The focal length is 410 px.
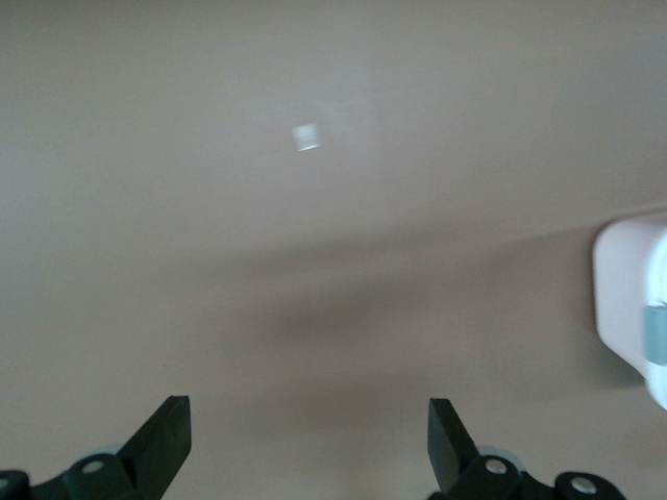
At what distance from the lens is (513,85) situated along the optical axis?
0.505 metres

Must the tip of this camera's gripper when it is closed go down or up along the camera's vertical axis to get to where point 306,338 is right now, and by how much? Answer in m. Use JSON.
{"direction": "down", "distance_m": 0.056}

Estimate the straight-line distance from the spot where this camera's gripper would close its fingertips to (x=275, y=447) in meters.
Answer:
0.510

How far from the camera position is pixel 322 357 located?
0.580 metres

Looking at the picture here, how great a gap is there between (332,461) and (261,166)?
45.4 cm

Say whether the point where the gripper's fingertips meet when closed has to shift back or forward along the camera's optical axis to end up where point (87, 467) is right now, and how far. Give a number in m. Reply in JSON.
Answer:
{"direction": "back", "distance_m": 0.061}

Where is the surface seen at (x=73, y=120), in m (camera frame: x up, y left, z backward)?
(0.169, 0.331, -0.502)

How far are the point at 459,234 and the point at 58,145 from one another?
0.532m

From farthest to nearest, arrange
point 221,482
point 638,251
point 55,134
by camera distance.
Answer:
point 221,482 > point 55,134 > point 638,251

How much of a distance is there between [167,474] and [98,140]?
503 millimetres

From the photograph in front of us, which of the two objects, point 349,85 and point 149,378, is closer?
point 349,85

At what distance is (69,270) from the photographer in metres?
0.545

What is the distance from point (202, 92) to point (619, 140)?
0.539 metres

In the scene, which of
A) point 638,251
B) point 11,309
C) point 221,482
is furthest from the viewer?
point 221,482

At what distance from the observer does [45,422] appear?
1.945ft

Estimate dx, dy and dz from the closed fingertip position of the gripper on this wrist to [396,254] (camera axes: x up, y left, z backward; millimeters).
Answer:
(62, -92, -386)

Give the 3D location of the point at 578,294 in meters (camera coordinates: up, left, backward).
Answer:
(-0.056, -0.343, -0.568)

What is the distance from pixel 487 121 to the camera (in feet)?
1.686

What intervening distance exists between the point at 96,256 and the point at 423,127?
1.529ft

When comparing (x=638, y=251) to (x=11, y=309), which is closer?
(x=638, y=251)

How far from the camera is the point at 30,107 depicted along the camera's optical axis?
1.634 ft

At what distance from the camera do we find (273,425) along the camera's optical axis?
1.977 ft

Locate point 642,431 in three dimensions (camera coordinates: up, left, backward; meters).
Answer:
(-0.274, -0.472, -0.619)

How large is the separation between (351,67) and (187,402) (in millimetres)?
443

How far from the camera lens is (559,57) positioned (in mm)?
499

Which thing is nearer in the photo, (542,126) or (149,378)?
(542,126)

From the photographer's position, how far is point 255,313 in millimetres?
564
